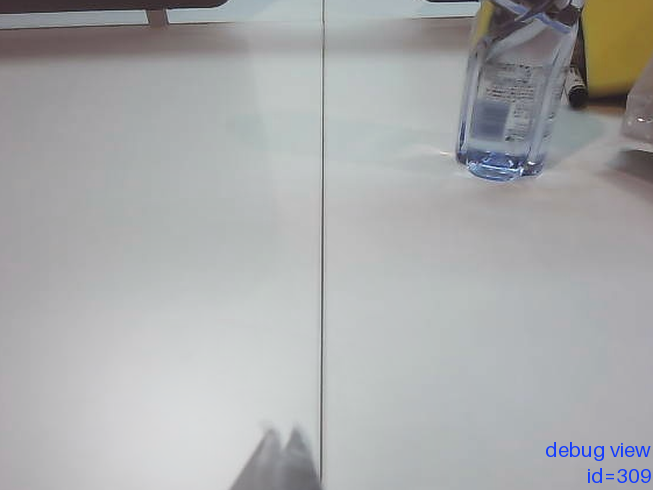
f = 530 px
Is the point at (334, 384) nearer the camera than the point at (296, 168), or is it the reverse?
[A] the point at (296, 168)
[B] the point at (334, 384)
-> [B]
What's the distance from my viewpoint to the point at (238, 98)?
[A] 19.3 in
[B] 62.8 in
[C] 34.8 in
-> [A]
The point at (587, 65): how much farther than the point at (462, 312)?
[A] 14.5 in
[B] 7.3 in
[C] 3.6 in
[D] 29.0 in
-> [B]
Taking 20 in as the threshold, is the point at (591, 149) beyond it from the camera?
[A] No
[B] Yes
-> [A]
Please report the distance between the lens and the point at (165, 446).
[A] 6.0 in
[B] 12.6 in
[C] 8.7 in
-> [C]
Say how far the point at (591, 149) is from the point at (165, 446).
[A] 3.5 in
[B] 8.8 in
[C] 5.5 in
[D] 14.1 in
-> [D]
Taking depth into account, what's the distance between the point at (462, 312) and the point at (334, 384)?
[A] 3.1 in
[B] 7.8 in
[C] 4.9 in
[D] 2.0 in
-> [A]
